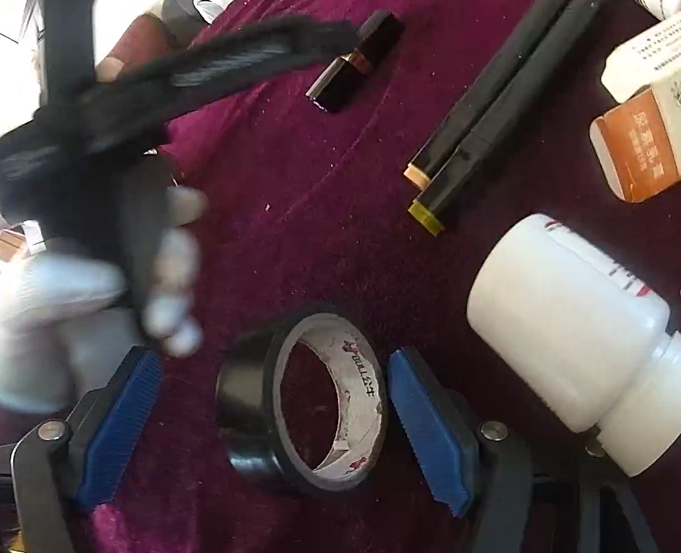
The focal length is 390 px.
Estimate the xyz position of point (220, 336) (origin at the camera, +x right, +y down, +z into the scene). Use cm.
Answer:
(-6.5, 3.4, 20.3)

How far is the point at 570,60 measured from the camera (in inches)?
4.61

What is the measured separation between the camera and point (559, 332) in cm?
7.1

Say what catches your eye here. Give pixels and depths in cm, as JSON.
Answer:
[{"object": "white bottle", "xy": [591, 344], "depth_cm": 6.6}]

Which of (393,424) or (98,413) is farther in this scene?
(393,424)

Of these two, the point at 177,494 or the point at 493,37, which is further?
the point at 177,494

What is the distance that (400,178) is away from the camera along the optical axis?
15.9 cm

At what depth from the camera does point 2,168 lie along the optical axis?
86 millimetres

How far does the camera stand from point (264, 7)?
0.391 meters

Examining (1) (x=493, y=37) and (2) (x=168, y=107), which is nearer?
(2) (x=168, y=107)

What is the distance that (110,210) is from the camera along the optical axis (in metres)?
0.119

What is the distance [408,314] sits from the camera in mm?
135

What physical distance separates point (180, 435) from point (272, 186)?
156 millimetres

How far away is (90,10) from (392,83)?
14.8cm

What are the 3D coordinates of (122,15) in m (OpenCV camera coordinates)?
(-1.066, -1.360, 1.414)

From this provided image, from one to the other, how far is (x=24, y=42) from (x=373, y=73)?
2618 mm

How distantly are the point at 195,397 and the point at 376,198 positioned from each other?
0.142m

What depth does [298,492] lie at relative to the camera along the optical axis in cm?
9.1
